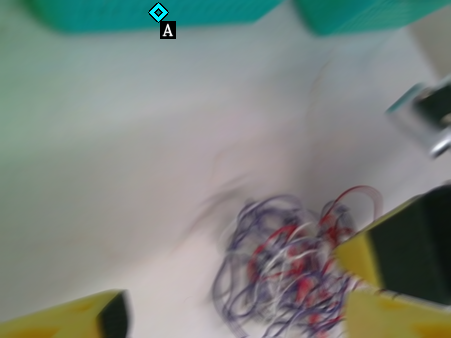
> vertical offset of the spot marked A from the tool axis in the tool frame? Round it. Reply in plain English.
In the gripper's own frame, the spot marked A's up/down displacement from the approach line is 0.09 m up.
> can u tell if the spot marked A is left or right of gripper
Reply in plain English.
Relative to my fingers, the spot marked A is on my left.
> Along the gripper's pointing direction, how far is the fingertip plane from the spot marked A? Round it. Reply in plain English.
Looking down the gripper's axis, the fingertips are behind the spot marked A by 0.19 m.
